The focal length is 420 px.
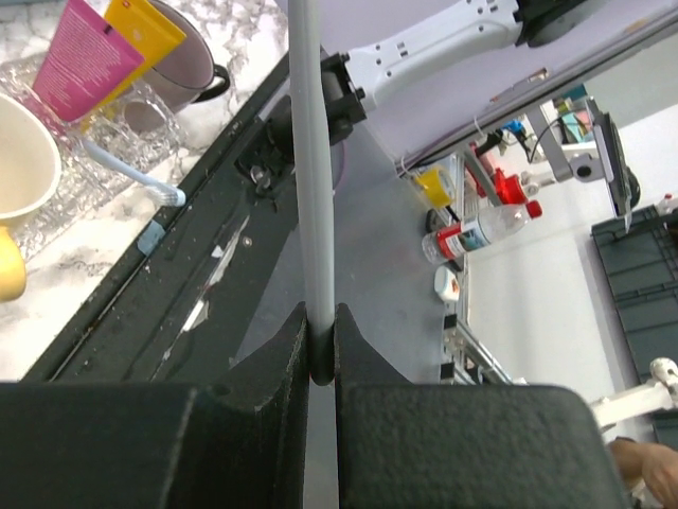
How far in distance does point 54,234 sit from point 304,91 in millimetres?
317

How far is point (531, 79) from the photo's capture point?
28.63 inches

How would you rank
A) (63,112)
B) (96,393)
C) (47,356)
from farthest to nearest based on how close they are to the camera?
1. (47,356)
2. (63,112)
3. (96,393)

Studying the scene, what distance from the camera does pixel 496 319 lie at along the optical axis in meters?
2.68

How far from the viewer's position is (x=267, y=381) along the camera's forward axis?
8.0 centimetres

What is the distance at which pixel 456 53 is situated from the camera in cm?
46.5

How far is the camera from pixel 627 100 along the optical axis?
2987 mm

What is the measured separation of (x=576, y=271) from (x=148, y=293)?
2.71m

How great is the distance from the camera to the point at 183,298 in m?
0.40

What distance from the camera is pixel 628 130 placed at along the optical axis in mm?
2939

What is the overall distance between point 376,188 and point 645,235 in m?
2.26

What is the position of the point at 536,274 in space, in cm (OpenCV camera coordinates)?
(127.0, 9.4, 270.4)

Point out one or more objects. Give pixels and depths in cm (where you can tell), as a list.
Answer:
- clear tray (127, 115)
- pale blue toothbrush (117, 168): 28.6 cm

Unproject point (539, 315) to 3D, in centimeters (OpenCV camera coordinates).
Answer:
(119.9, 33.9, 251.0)

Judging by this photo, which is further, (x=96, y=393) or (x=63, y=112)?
(x=63, y=112)

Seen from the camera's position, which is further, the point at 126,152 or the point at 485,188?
the point at 485,188

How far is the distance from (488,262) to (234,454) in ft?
10.29

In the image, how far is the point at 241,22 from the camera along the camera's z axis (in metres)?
0.62
